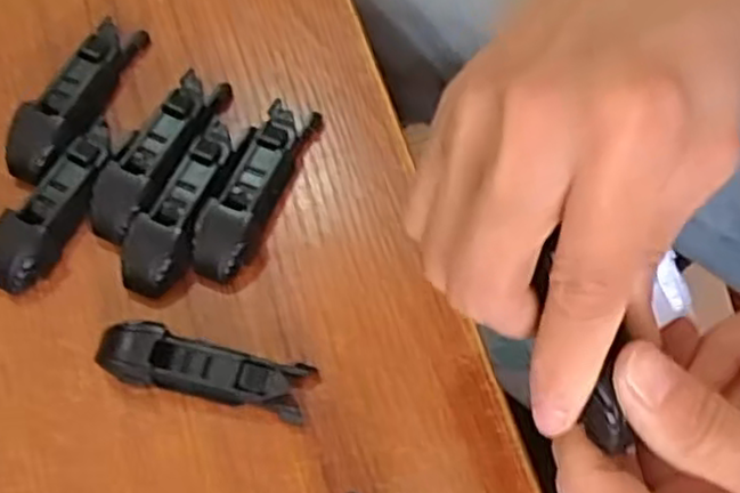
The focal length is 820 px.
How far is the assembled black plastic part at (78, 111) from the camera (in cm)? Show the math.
Endpoints: (145, 30), (9, 173)
True size ≈ 7.4 cm
Size in the image = √((145 − 9)² + (173 − 30)²) = 197 px
Depth = focal length × true size / size in the image = 820 × 7.4 / 197 = 30.8 cm
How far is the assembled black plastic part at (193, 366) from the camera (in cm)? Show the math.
Endpoints: (99, 342), (296, 392)
True size ≈ 6.7 cm
Size in the image = √((296 − 99)² + (392 − 342)²) = 203 px
Depth = focal length × true size / size in the image = 820 × 6.7 / 203 = 27.1 cm
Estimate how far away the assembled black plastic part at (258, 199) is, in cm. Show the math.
Endpoints: (290, 109), (203, 278)
True size ≈ 6.8 cm
Size in the image = √((290 − 203)² + (278 − 109)²) = 190 px
Depth = focal length × true size / size in the image = 820 × 6.8 / 190 = 29.3 cm
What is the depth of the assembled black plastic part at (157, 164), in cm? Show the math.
Endpoints: (225, 83), (100, 236)
True size ≈ 7.2 cm
Size in the image = √((225 − 100)² + (236 − 83)²) = 198 px
Depth = focal length × true size / size in the image = 820 × 7.2 / 198 = 29.8 cm
